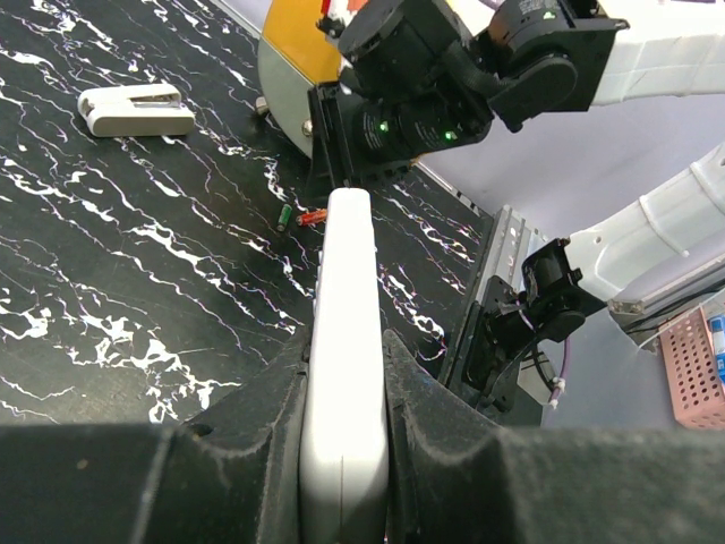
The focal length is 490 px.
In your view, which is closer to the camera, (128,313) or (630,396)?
(128,313)

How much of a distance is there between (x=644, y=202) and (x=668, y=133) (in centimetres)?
29.9

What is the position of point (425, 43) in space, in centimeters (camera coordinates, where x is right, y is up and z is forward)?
(4.0, 14.7, 31.5)

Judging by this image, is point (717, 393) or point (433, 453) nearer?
point (433, 453)

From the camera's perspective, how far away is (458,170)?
0.814m

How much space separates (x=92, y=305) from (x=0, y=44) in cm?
29.7

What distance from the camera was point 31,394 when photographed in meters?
0.318

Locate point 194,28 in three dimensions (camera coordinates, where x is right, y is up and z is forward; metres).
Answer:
(-0.225, 0.325, 0.649)

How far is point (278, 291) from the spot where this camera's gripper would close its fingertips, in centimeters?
33.8

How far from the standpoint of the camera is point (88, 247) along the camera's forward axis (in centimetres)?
39.8

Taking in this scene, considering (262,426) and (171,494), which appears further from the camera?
(262,426)

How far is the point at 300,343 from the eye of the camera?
0.129 metres

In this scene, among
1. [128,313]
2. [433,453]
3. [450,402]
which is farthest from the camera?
[128,313]

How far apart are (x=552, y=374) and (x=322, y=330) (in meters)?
0.591

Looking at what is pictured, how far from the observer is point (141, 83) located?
53.9 cm

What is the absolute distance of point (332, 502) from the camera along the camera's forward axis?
0.272 feet

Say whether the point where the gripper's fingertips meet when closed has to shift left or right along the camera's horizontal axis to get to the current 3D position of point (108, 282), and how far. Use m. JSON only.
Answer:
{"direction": "left", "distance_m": 0.201}

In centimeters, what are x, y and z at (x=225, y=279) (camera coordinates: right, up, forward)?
(-12.7, -0.7, 45.4)

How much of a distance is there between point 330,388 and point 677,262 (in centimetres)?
86.8

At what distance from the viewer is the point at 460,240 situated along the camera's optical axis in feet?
2.318

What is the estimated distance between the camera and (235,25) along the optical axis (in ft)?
2.320

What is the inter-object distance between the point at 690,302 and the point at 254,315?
0.702 m

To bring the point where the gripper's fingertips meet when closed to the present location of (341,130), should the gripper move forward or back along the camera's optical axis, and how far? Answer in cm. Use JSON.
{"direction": "forward", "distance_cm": 26.4}

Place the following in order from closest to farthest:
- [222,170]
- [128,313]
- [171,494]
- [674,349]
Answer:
[171,494] → [128,313] → [222,170] → [674,349]

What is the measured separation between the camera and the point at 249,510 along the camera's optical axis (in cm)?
5.5

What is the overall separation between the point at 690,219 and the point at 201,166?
47.3cm

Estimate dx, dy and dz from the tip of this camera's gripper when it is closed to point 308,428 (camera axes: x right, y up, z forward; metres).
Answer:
(-0.005, -0.010, -0.059)
